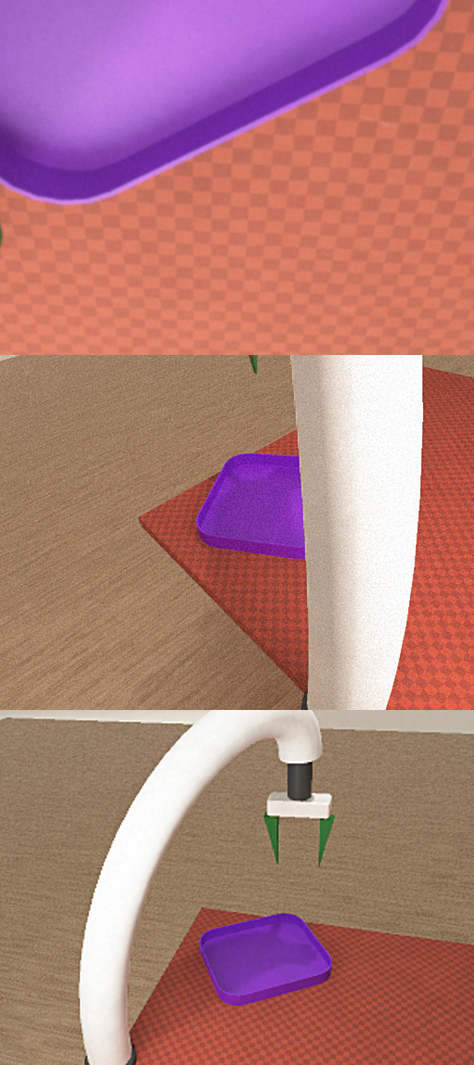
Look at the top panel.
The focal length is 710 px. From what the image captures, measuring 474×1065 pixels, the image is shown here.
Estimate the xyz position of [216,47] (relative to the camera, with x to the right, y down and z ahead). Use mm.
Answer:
(-10, -65, 356)

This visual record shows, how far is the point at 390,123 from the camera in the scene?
38.9cm

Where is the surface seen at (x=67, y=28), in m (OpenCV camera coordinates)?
(-0.084, -0.073, 0.350)

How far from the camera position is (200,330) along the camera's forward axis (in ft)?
1.68

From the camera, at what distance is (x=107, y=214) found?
1.438 ft

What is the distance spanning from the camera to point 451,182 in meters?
0.42

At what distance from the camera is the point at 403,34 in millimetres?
330

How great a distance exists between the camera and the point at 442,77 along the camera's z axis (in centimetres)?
36.9

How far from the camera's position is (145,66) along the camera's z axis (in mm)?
364

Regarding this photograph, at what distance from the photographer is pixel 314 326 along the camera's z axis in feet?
1.67

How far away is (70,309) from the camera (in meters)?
0.50

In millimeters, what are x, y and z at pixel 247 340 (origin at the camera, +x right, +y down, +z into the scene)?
(8, 119, 521)
